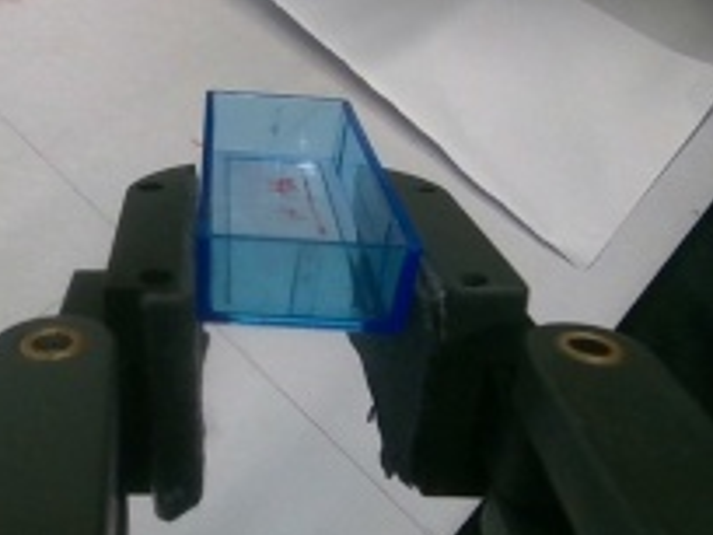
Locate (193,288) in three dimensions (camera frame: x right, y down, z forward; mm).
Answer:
(-19, 2, 87)

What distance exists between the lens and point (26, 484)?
2.22 inches

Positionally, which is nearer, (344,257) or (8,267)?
(344,257)

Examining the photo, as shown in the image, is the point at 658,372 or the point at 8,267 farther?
the point at 8,267

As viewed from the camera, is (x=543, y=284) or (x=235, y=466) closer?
(x=235, y=466)

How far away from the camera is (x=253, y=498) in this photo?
173mm

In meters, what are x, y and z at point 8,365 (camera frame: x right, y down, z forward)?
(-0.034, 0.010, 0.070)

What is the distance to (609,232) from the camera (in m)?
0.25

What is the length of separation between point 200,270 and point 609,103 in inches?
8.92

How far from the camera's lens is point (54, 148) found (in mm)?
203

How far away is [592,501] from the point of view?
6.7cm

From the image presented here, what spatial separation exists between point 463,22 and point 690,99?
0.283 ft

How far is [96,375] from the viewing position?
0.07 metres

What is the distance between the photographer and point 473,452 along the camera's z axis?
0.10 m

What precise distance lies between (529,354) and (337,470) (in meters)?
0.11

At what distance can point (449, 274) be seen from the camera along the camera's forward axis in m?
0.09

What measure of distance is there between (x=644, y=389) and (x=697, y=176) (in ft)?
0.73
